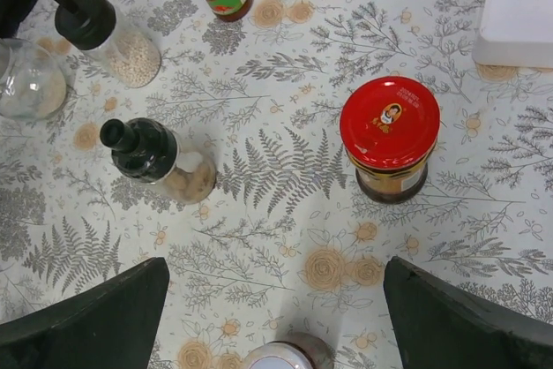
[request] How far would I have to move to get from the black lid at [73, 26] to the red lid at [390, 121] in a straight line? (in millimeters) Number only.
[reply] 356
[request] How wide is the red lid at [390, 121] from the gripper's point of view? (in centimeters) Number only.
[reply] 6.4
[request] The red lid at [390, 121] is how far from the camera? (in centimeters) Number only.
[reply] 25.3
